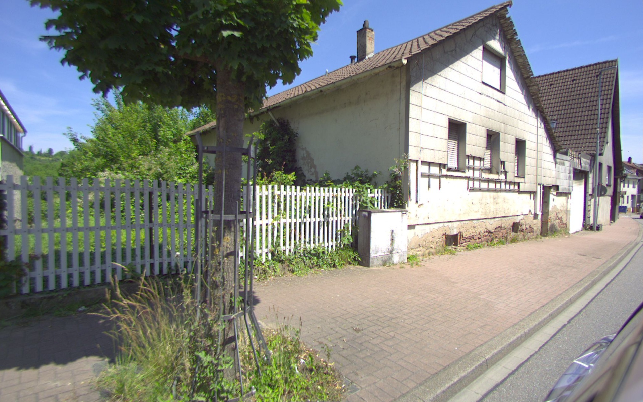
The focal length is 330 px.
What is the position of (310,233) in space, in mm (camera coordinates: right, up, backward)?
(-138, -705, -6728)

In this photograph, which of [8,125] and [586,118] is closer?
[8,125]

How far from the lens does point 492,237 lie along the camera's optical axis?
992 centimetres

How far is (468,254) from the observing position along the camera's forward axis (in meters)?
7.89

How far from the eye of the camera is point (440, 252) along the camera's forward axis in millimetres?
7920

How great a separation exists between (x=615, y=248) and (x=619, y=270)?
3.91m

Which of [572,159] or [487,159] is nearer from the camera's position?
[487,159]

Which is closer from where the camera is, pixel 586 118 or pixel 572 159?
pixel 572 159

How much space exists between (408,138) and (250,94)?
17.1 ft

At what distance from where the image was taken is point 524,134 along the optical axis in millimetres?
11084

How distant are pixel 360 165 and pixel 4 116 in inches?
564

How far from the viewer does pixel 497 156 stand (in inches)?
395

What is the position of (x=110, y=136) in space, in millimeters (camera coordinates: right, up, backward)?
(-11152, 3135, -17958)

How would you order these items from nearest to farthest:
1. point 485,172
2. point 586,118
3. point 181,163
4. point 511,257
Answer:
point 511,257 → point 485,172 → point 181,163 → point 586,118

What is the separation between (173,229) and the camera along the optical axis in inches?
333

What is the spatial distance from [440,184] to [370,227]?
2.75 metres

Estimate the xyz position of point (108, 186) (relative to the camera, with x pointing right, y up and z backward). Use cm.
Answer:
(-251, 13, -399)

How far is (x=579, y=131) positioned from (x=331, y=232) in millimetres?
20072

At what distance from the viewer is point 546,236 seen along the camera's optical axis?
13.4 metres

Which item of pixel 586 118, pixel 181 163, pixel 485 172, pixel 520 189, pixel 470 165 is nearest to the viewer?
pixel 470 165

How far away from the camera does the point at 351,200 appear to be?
655 cm

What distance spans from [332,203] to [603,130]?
1998cm

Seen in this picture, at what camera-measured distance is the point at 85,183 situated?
3.80 metres
